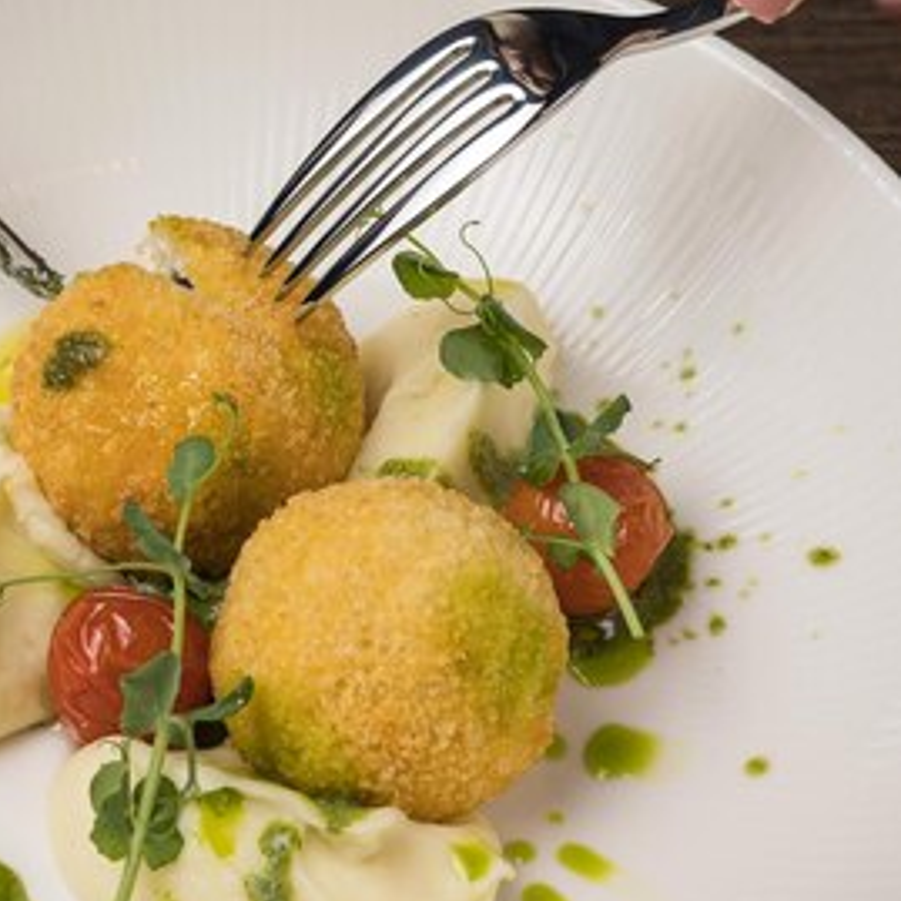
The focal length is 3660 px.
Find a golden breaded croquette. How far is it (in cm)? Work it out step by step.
Location: (179, 390)
Endpoints: (15, 417), (360, 370)
Apparent size = sqrt((360 - 15)^2 + (417 - 370)^2) = 348 px
Physical size ≈ 6.2 cm
Depth = focal length * physical size / apparent size = 3660 * 6.2 / 348 = 65.2 cm
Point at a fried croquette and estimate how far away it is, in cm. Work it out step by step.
Location: (393, 648)
Endpoints: (236, 567), (550, 728)
Apparent size = sqrt((550 - 236)^2 + (728 - 567)^2) = 353 px
Physical size ≈ 5.8 cm
Depth = focal length * physical size / apparent size = 3660 * 5.8 / 353 = 60.1 cm
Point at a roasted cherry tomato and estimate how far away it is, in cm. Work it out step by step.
Location: (631, 530)
Endpoints: (544, 554), (664, 500)
Apparent size = sqrt((664 - 544)^2 + (554 - 500)^2) = 132 px
Physical size ≈ 2.3 cm
Depth = focal length * physical size / apparent size = 3660 * 2.3 / 132 = 63.8 cm
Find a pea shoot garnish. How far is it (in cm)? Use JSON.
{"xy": [155, 718], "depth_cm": 59.2}
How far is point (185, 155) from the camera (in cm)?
74.6
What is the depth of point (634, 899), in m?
0.61
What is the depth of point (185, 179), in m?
0.74
